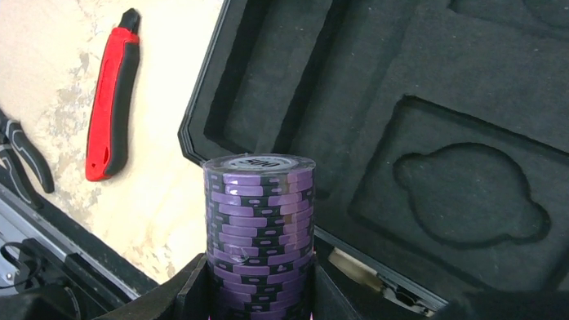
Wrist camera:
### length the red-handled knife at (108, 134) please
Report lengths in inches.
6.0 inches.

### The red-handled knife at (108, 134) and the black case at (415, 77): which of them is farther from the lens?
The red-handled knife.

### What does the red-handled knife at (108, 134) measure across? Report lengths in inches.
1.3 inches.

